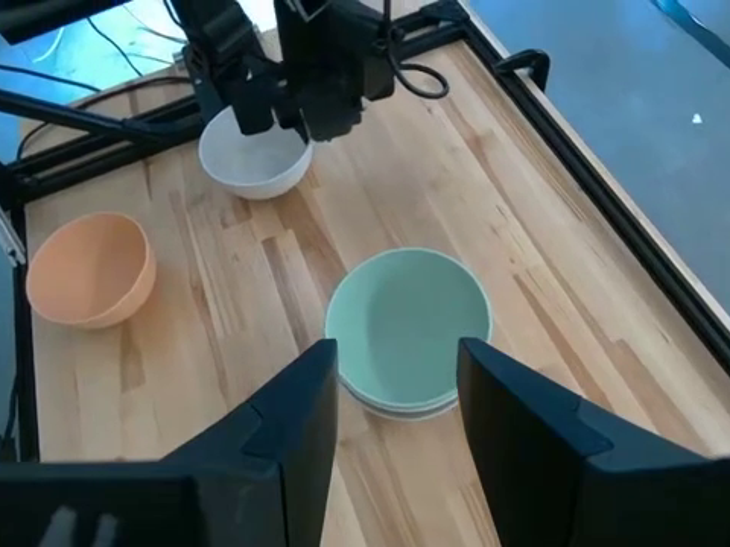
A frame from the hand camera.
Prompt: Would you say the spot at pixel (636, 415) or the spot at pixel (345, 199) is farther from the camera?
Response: That's the spot at pixel (345, 199).

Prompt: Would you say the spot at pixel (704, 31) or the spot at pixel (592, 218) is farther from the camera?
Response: That's the spot at pixel (704, 31).

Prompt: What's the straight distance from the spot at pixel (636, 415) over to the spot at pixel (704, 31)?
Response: About 2131 millimeters, straight-line.

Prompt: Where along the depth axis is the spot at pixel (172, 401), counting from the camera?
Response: Its depth is about 567 millimeters.

